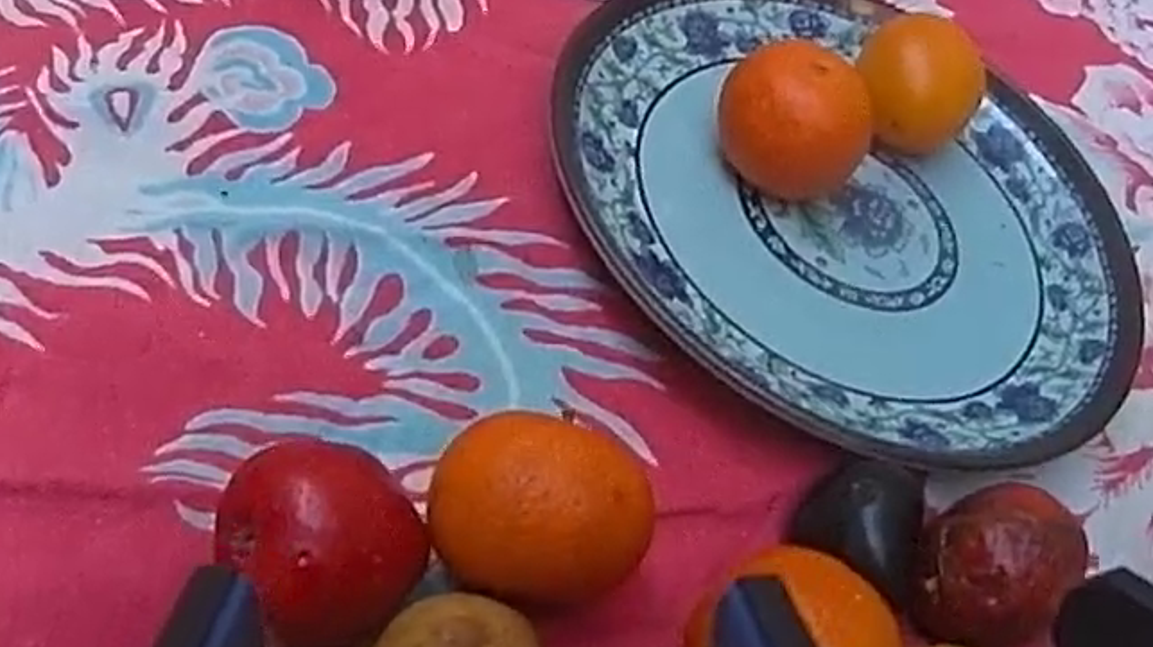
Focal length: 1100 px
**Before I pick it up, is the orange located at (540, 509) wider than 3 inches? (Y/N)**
N

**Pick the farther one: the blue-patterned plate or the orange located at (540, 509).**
blue-patterned plate

